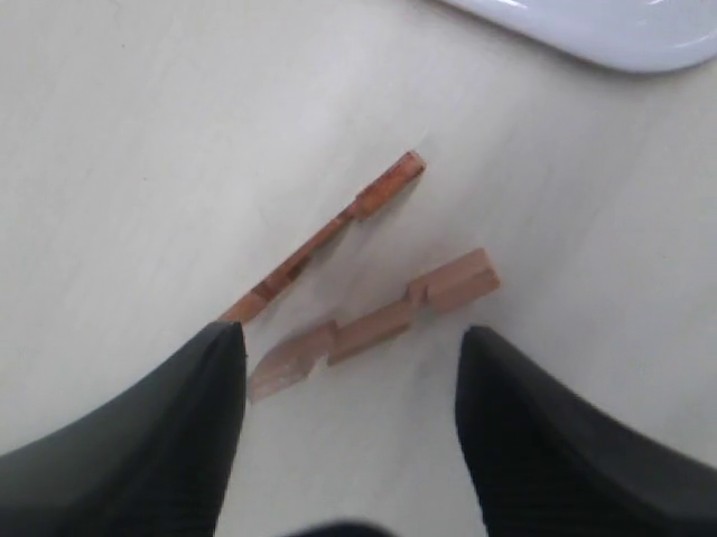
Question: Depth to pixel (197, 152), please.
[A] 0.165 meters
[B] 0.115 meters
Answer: A

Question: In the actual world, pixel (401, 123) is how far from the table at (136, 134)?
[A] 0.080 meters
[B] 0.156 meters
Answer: A

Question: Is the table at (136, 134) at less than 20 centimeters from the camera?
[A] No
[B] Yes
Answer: B

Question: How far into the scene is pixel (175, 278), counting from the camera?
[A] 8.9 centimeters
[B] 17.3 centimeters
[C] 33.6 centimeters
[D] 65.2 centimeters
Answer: B

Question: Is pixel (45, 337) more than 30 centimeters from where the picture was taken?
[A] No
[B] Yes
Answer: A

